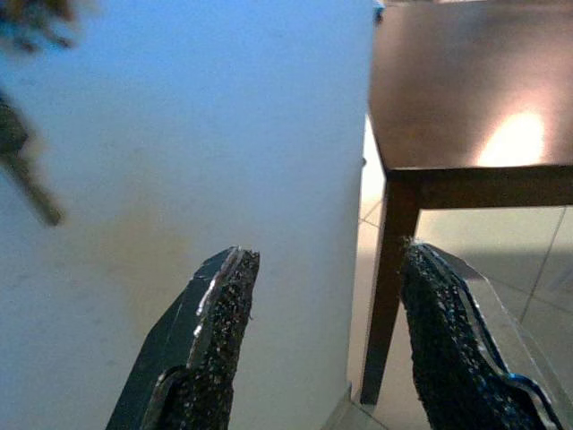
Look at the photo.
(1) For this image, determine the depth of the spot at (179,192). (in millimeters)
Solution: 211 millimeters
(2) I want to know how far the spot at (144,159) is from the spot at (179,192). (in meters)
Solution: 0.033 meters
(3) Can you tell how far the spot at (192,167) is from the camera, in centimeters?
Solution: 21.2 centimeters
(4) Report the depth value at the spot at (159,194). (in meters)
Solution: 0.200 meters
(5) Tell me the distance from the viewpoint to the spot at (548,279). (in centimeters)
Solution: 108.1 centimeters
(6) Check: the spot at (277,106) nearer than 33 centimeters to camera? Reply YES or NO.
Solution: YES
